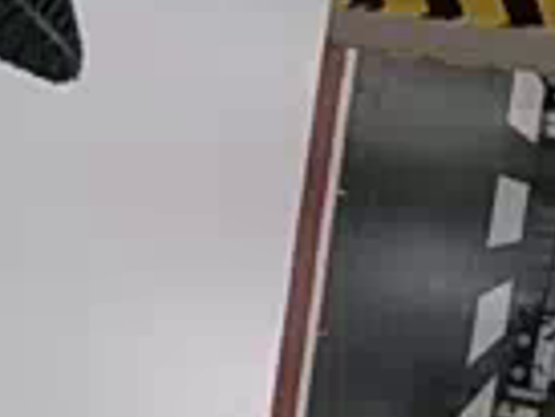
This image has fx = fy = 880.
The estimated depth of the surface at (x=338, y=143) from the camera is 10.3 ft.
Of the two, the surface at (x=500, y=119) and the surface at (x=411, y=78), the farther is the surface at (x=500, y=119).
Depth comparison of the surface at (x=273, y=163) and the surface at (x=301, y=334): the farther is the surface at (x=301, y=334).
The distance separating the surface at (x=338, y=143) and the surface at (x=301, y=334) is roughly 2.2 ft.
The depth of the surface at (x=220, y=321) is 1.6 ft.
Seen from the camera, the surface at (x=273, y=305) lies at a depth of 1.8 ft.
